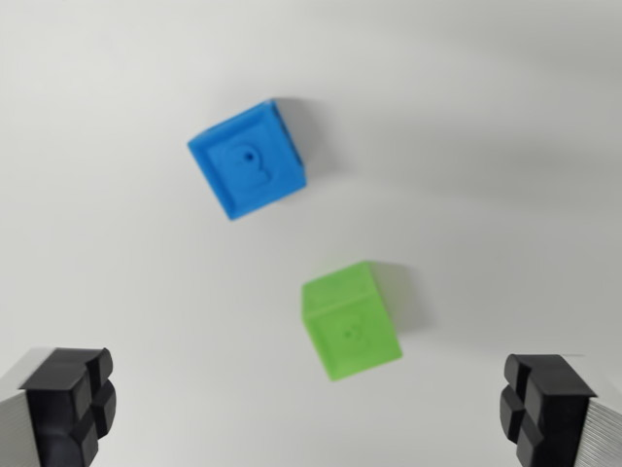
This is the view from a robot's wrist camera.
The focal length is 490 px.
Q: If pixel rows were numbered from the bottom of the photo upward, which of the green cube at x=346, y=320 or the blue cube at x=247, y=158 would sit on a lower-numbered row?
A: The green cube
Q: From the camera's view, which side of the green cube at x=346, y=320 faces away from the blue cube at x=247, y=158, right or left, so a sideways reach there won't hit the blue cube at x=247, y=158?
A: Right
